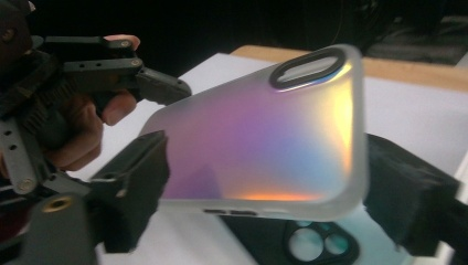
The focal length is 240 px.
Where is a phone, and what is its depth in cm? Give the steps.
Pixel: (309, 243)
Edges: (238, 239), (358, 246)
Size in the image = √((358 − 238)² + (246 − 239)²) = 120 px
Actual size ≈ 10.6 cm
Depth = focal length × actual size ÷ size in the image = 240 × 10.6 ÷ 120 = 21.2 cm
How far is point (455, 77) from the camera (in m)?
0.360
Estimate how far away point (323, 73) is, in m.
0.092
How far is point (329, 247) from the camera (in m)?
0.204
